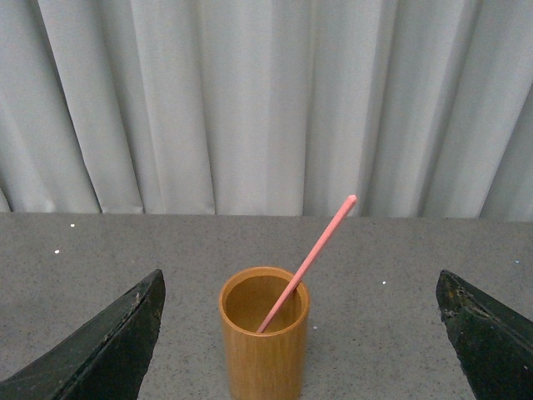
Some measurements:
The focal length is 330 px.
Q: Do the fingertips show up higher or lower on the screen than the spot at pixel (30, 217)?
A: In the shot, the fingertips appear lower than the spot at pixel (30, 217).
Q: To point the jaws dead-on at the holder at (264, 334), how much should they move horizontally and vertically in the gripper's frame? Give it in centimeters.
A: It's 1.0 cm left and 15.0 cm down.
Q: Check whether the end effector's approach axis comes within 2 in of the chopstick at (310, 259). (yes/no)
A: No.
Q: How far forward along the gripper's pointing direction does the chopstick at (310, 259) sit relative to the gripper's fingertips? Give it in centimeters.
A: About 15.0 cm along the axis.
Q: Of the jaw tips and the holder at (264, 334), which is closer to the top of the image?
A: The jaw tips are closer to the top edge than the holder at (264, 334).
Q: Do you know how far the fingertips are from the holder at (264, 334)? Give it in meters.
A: 0.179 m, roughly.
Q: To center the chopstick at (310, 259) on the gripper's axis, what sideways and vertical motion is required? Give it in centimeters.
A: Move 2.9 cm right and 11.6 cm down.
